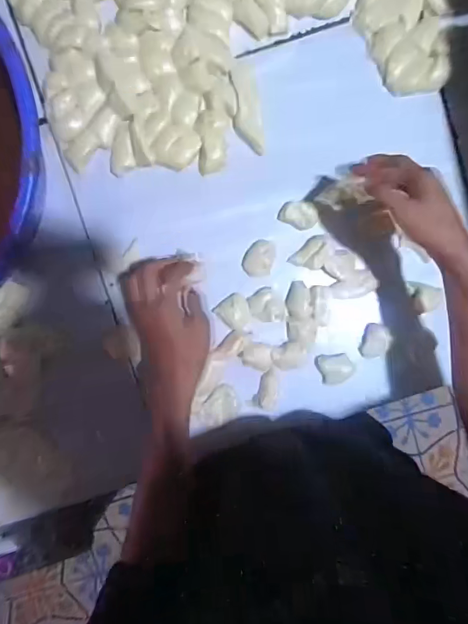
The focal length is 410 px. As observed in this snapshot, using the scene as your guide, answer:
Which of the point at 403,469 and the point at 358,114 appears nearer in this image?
the point at 403,469

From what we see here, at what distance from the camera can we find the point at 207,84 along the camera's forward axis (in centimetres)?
51.6

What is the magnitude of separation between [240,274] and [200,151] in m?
0.166

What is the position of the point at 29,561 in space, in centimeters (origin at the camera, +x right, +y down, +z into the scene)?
(-37.0, 45.3, 73.9)

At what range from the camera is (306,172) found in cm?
53.5

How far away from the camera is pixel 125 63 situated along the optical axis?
20.09 inches

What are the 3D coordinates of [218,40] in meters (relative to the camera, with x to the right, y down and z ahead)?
(-0.019, -0.340, 0.512)

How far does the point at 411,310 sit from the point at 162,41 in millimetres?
468

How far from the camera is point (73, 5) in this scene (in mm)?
508

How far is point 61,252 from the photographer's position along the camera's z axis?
0.544 meters

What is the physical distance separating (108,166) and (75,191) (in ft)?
0.185

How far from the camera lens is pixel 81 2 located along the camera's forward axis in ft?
1.662

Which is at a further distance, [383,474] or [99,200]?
[99,200]

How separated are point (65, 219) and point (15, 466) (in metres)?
0.341

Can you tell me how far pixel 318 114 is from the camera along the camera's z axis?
53.9 cm

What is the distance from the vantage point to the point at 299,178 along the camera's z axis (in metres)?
0.535

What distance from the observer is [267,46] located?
52.6cm

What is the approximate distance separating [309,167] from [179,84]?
0.640 ft

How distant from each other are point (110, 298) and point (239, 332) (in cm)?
18.3

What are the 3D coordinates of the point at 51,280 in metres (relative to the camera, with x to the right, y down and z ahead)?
(-0.243, -0.042, 0.545)

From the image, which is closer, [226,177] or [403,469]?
[403,469]
